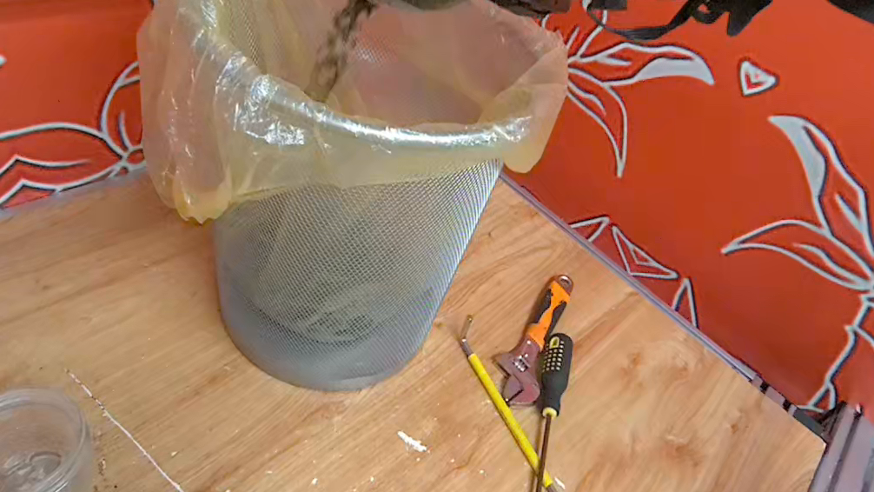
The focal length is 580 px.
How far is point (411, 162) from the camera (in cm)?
34.7
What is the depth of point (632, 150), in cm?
79.5
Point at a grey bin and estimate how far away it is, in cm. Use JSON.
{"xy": [340, 279], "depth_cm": 45.4}
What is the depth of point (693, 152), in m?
0.740
